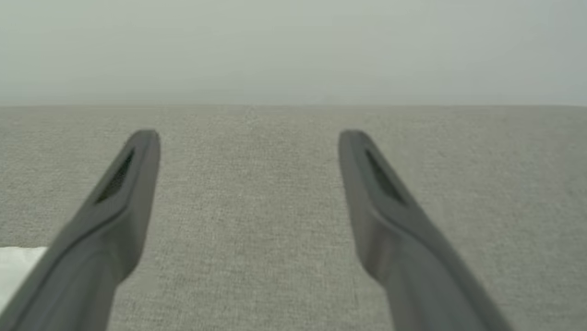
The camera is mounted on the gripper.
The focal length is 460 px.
Q: Can you measure pixel (x=307, y=214) to pixel (x=265, y=79) (centimeters)?
A: 36 centimeters
Q: How far from pixel (x=401, y=12) is pixel (x=38, y=5) (centimeters)?
A: 51 centimeters
Q: What depth would a depth sensor at the camera report for pixel (x=196, y=297) (centimeters)?
A: 27 centimeters
Q: Can you tell if pixel (x=265, y=79) is closer to the camera than pixel (x=282, y=234)? Write 1 for yes and 0 for no.
A: 0
Q: Which is farther away in this picture, pixel (x=401, y=12) or pixel (x=307, y=214)?
A: pixel (x=401, y=12)
Q: What's the straight distance from pixel (x=173, y=269) over to pixel (x=196, y=297) (centimeters)?
A: 3 centimeters
